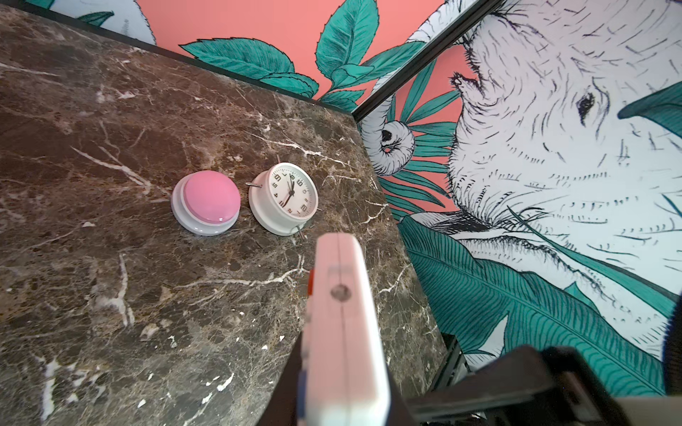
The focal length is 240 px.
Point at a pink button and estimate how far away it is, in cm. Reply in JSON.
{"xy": [211, 192], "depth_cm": 32.0}
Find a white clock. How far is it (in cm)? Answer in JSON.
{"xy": [282, 191], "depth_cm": 39.5}
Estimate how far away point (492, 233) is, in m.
0.627
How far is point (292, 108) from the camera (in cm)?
56.8
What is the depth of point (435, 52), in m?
0.666
